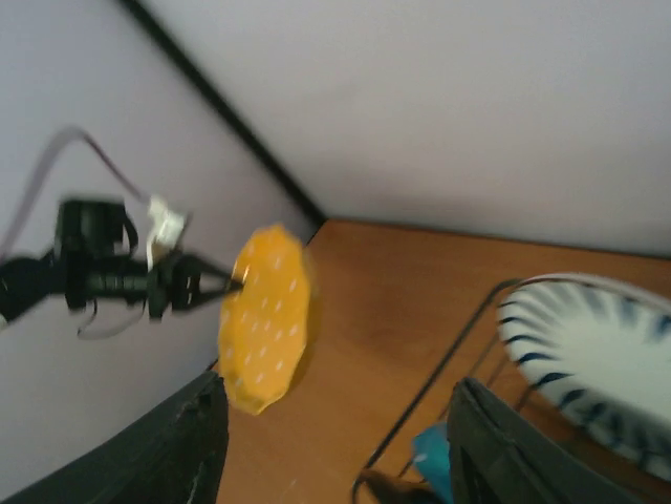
**To get my fingers lined up with the dish rack located at (476, 351), which way and how far do I move sideways (m)?**
0.167 m right

**Question for the scene: gripper goes 0.09 m ahead in its facing direction — is the striped plate located at (588, 338) still beyond it?**
Yes

**Does the striped plate located at (588, 338) sit on the left-hand side of the gripper in this picture?**
No

**Suppose you drive the end effector forward by 0.5 m. Would you still come up short of the dish rack located at (476, 351)?**
No

